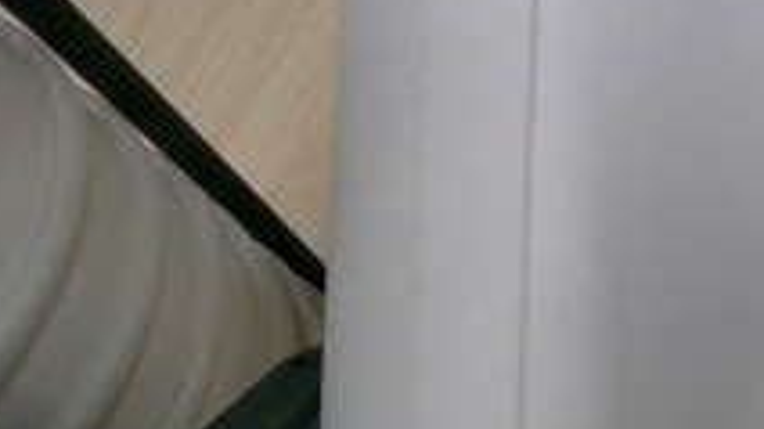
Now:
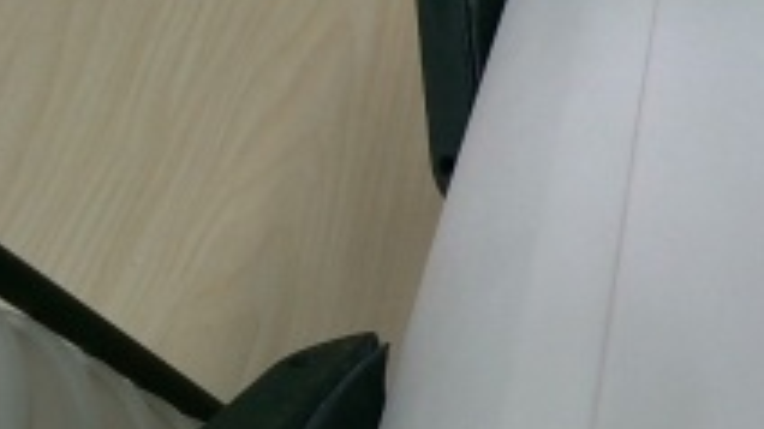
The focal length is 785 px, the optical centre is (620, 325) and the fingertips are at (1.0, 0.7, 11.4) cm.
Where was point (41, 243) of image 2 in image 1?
[167, 88]
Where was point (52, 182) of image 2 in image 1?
[181, 28]
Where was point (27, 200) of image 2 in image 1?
[157, 43]
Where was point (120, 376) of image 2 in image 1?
[240, 226]
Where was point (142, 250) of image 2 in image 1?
[260, 107]
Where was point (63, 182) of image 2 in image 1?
[191, 29]
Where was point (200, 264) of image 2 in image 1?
[313, 128]
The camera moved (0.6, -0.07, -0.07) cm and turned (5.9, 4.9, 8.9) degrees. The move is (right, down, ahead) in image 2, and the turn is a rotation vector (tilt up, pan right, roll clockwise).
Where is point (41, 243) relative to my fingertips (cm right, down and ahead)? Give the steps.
In image 1: (167, 88)
Lens distortion: small, but the shift is too small to rely on once the turn is undone
Estimated depth ≈ 24.7 cm
Right of the camera ≈ -18.4 cm
Down from the camera ≈ -2.6 cm
Offset = (right, down, depth) − fingertips = (-18.4, -2.6, 24.7) − (1.0, 0.7, 11.4) = (-19.4, -3.3, 13.3) cm
Would closing now pinch that exact spot? no
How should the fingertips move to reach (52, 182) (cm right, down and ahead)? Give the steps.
In image 1: (181, 28)
Lens distortion: small, but the shift is too small to rely on once the turn is undone
Estimated depth ≈ 26.1 cm
Right of the camera ≈ -19.1 cm
Down from the camera ≈ -4.8 cm
Offset = (right, down, depth) − fingertips = (-19.1, -4.8, 26.1) − (1.0, 0.7, 11.4) = (-20.1, -5.5, 14.7) cm
Would closing now pinch that exact spot? no
